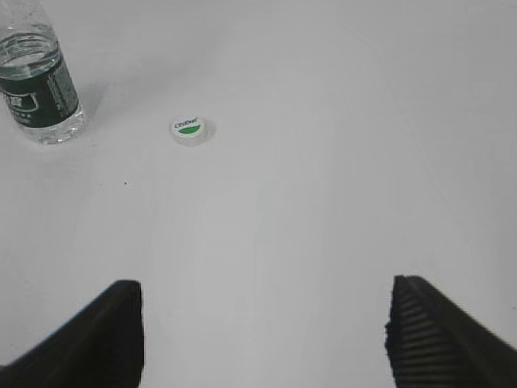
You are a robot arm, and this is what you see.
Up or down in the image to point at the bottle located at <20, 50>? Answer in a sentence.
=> Shift up.
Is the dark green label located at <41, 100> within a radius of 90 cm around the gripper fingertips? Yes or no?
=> Yes
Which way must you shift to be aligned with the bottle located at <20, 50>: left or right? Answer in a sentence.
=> Pretty sure it's left.
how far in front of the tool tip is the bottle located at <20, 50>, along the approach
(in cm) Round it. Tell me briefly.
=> 31 cm.
